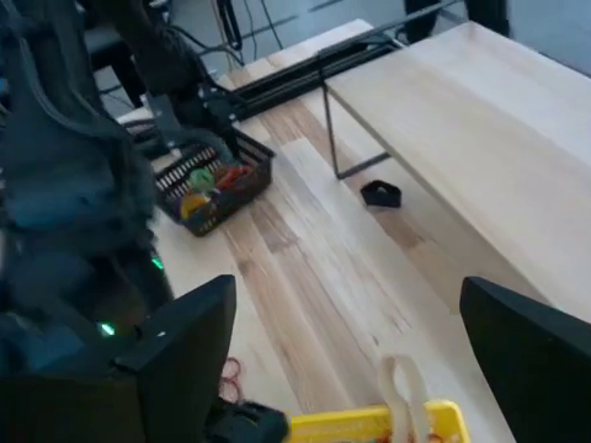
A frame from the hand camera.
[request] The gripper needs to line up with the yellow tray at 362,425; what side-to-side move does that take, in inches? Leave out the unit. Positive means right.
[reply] 1.1
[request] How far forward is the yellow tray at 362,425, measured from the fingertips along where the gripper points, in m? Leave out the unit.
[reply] 0.139
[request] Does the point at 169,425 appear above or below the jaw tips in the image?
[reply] below
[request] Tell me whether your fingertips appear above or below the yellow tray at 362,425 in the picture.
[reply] above
